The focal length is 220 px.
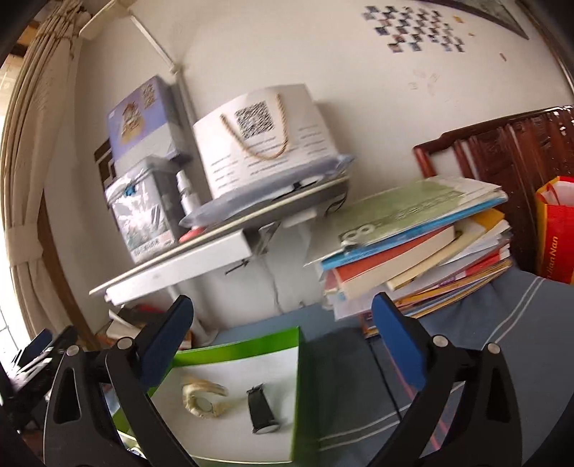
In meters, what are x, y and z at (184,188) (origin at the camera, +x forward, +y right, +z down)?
(0.375, -0.184, -0.084)

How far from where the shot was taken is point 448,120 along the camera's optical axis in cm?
43.2

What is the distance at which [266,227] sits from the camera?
0.758 feet

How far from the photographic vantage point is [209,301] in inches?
21.46

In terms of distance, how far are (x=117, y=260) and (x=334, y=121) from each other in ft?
2.420

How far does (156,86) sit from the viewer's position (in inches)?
15.38

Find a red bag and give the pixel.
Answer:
(556,230)

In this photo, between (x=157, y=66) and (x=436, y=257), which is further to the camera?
(x=157, y=66)

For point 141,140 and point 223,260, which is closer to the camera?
point 223,260

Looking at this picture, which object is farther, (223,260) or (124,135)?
(124,135)

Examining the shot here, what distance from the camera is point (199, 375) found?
30.4cm

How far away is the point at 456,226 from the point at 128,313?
2.382ft

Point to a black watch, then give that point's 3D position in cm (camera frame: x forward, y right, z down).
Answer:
(262, 410), at (19.4, -2.4, 20.3)

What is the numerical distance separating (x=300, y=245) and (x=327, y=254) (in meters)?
0.234

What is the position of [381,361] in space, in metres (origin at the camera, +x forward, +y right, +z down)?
(0.233, 0.127, 0.166)

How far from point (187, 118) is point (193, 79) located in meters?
0.130

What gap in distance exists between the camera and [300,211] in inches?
8.94

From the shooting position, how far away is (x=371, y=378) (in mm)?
215

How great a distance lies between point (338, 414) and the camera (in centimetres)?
18.3
